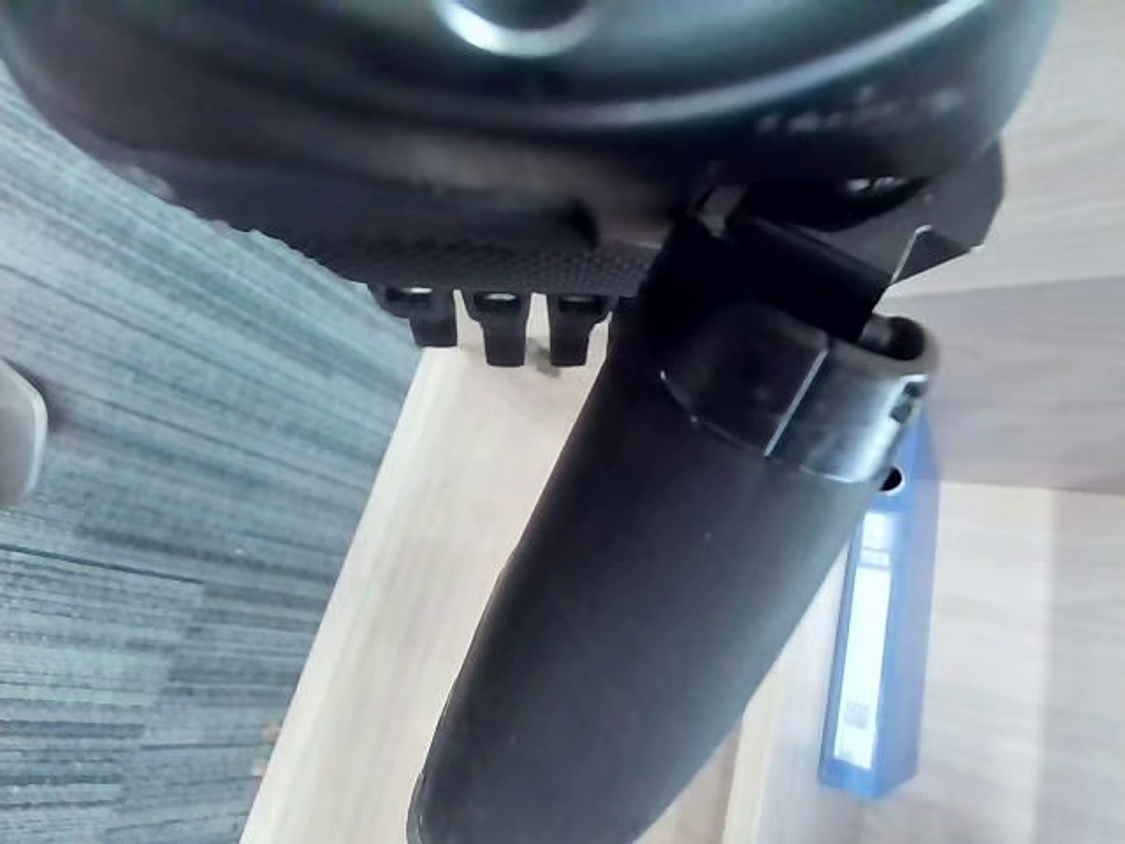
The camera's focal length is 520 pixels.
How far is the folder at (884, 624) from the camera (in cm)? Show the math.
Actual span ≈ 26.1 cm
Edges: (863, 795), (909, 434)
Span in the image = √((909 − 863)² + (795 − 434)²) = 364 px
Depth = focal length × actual span / span in the image = 520 × 26.1 / 364 = 37.3 cm
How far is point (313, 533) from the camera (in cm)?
54.4
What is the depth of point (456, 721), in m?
0.072
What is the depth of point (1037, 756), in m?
0.464
